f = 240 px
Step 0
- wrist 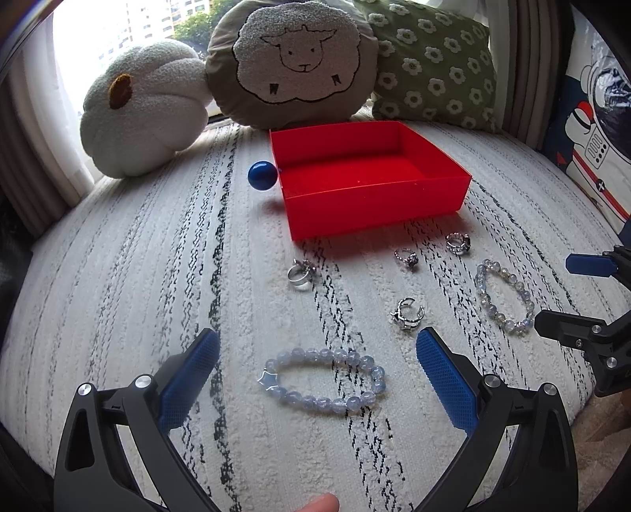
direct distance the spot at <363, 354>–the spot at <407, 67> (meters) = 0.56
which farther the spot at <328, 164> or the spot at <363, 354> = spot at <328, 164>
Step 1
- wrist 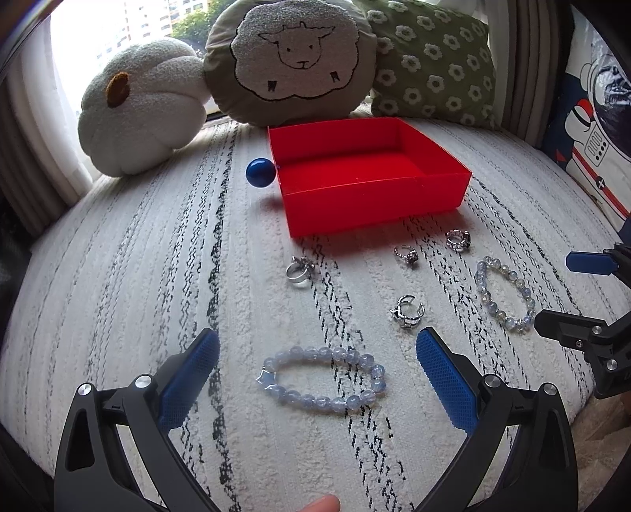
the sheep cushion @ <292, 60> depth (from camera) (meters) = 0.32
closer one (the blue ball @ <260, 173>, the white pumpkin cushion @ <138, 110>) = blue ball
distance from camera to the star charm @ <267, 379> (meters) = 0.15
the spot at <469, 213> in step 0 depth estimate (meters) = 0.25
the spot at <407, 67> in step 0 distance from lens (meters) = 0.37
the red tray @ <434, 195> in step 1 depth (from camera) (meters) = 0.22
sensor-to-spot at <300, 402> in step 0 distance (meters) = 0.14
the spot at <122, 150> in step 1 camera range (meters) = 0.33
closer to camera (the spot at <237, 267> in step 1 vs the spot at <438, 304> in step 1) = spot at <438, 304> in step 1
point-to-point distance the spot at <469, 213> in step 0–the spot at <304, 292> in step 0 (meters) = 0.22
